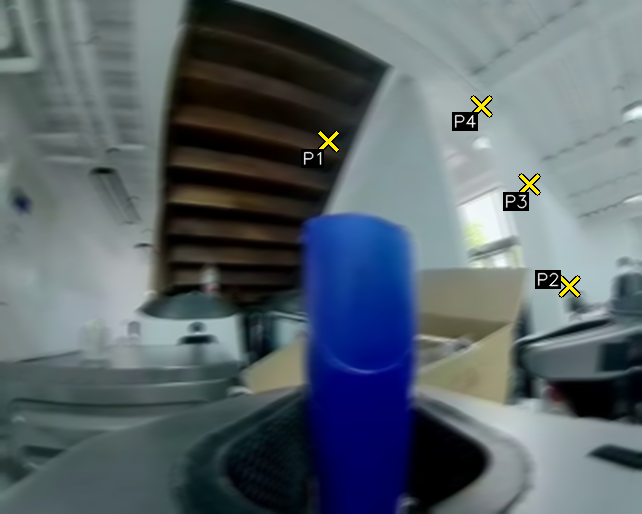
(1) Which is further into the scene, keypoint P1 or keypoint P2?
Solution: keypoint P2
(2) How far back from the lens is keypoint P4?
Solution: 1.42 meters
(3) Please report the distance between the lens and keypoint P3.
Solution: 1.31 meters
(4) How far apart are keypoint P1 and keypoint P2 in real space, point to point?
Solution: 6.23 meters
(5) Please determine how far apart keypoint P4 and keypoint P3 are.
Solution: 0.70 meters
